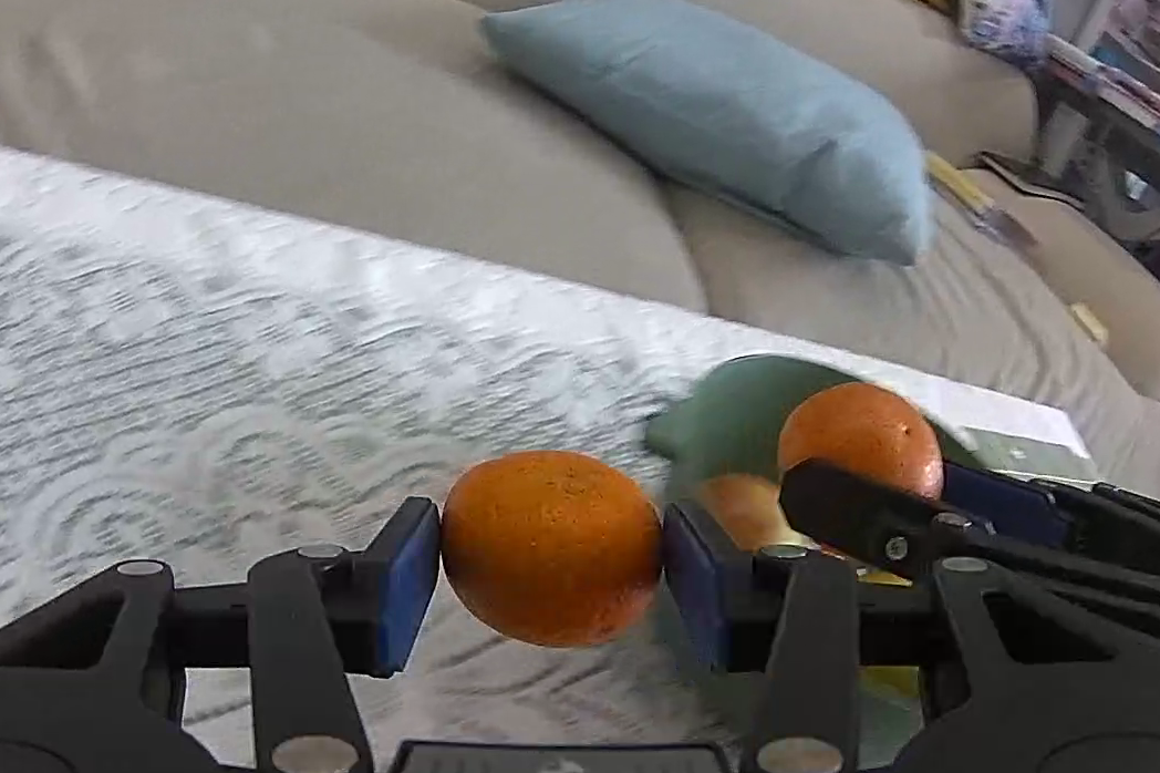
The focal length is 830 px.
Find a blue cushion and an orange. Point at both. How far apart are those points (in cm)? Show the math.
Blue cushion: pixel (724, 109), depth ≈ 71.1 cm
Orange: pixel (552, 538), depth ≈ 13.4 cm
Difference in the image plane ≈ 26.9 cm
Depth difference = 71.1 − 13.4 = 57.7 cm
Distance = √(difference in the image plane² + depth difference²) = √(26.9² + 57.7²) = 63.7 cm
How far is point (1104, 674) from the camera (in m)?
0.06
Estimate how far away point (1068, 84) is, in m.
1.44
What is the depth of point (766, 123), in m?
0.71
